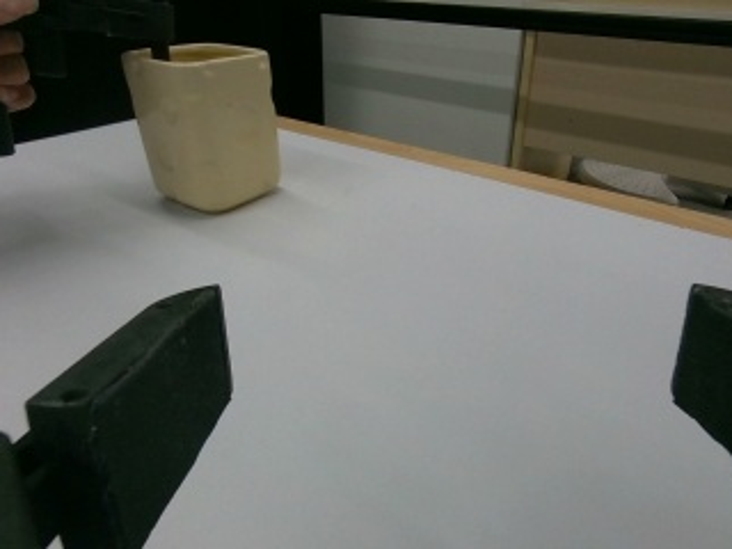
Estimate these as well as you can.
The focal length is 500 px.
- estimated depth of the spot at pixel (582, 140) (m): 1.39
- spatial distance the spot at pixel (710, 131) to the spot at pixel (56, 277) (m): 1.40
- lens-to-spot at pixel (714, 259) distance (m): 0.32
